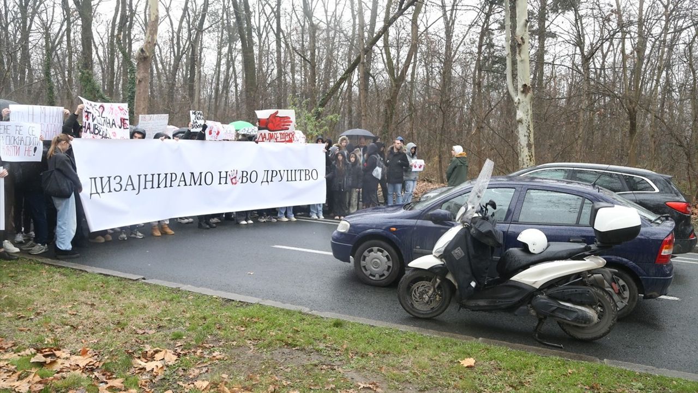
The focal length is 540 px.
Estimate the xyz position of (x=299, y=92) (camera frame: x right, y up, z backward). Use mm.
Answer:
(-3361, 6998, -36344)

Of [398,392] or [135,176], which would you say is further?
[135,176]

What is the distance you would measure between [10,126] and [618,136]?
934 inches

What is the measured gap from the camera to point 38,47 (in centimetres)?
3391

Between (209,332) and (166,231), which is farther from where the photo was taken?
(166,231)

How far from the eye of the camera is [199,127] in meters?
12.0

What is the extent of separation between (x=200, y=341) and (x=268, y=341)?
2.04 feet

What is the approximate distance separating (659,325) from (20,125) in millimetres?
9114

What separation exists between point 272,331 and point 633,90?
20125 millimetres

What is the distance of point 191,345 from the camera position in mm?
4934

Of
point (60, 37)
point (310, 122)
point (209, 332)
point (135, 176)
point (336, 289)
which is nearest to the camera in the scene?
point (209, 332)

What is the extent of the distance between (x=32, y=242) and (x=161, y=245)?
6.53 ft

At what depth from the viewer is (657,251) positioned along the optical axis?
6223 mm

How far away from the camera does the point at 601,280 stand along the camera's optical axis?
5.48 meters

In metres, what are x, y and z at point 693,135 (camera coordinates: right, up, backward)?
(12.22, 2.15, -19.11)

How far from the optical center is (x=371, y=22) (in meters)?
26.7

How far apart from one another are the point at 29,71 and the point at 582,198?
126 ft

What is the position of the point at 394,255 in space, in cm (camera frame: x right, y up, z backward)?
(63, -81, -746)

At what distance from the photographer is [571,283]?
550 centimetres

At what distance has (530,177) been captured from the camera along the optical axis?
7.31 meters

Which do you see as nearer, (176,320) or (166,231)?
(176,320)

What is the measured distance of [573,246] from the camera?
5672mm

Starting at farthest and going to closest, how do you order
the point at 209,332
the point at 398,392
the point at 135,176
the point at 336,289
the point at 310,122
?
the point at 310,122, the point at 135,176, the point at 336,289, the point at 209,332, the point at 398,392
